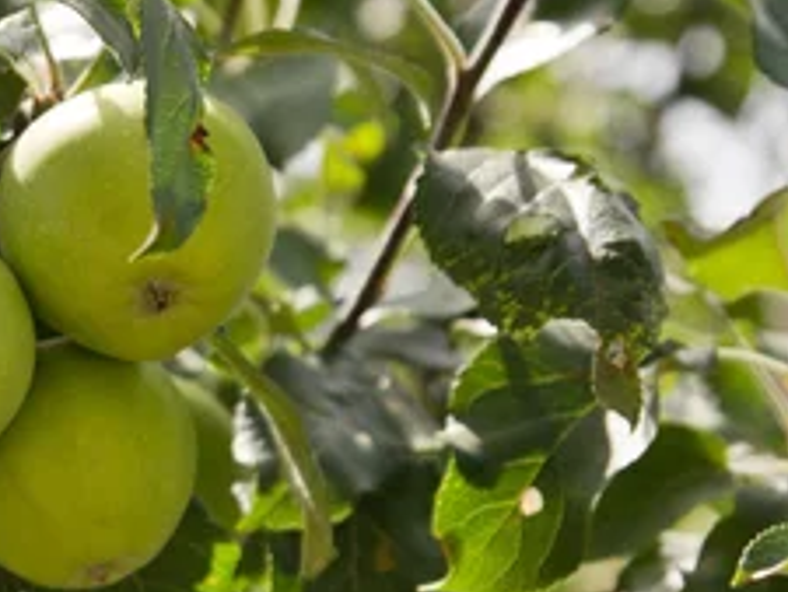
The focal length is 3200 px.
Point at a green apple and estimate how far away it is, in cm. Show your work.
Pixel: (113, 225)
Edge pixels: (5, 173), (257, 278)
Apparent size = √((257 - 5)² + (278 - 173)²) = 273 px
Real size ≈ 6.4 cm
Distance from the camera = focal length × real size / apparent size = 3200 × 6.4 / 273 = 75.0 cm
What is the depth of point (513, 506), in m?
0.868
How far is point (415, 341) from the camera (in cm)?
97.7
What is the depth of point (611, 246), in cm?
78.9
